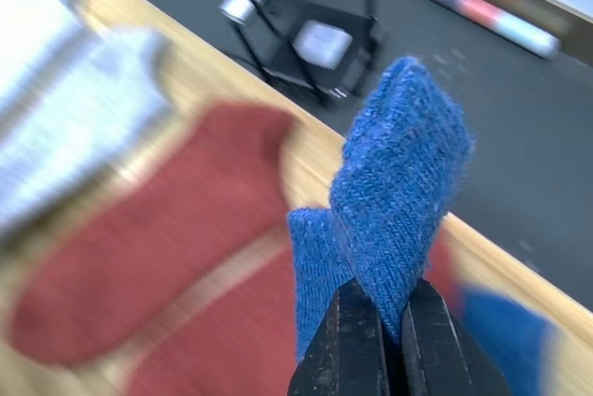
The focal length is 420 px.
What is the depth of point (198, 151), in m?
0.249
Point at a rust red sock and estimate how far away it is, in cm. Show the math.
Location: (213, 196)
Edges: (35, 359), (291, 123)
Size in pixels = √((291 − 35)² + (359 − 123)²) = 348 px
Actual size ≈ 19.1 cm
Depth = focal length × actual size ÷ size in pixels = 420 × 19.1 ÷ 348 = 23.1 cm
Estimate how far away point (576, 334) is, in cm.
19.2
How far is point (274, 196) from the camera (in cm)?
23.2
